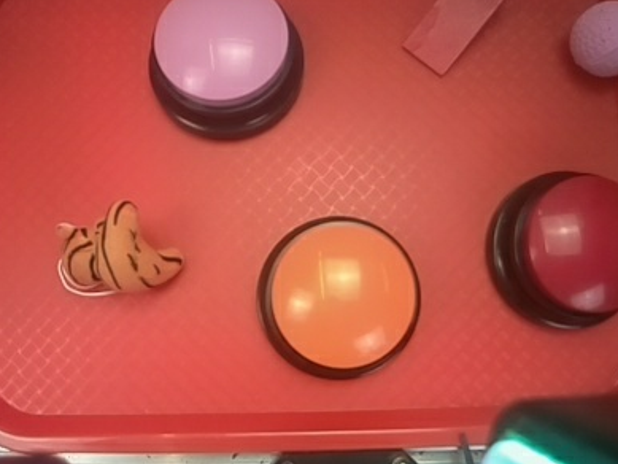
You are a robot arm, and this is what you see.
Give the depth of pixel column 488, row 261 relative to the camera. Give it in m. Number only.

0.299

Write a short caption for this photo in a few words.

Colorful push buttons on a red tray

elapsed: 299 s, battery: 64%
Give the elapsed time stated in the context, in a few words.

299 s

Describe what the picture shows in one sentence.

Three dome-shaped push buttons with black bases sit on a red textured tray, along with a small striped plush item, a flat rectangular piece and part of a dimpled ball.

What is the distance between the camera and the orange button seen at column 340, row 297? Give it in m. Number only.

0.257

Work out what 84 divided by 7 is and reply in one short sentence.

84 divided by 7 is 12.

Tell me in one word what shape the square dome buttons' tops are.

Round

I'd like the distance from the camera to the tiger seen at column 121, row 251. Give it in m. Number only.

0.247

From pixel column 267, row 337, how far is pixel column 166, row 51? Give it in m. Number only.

0.160

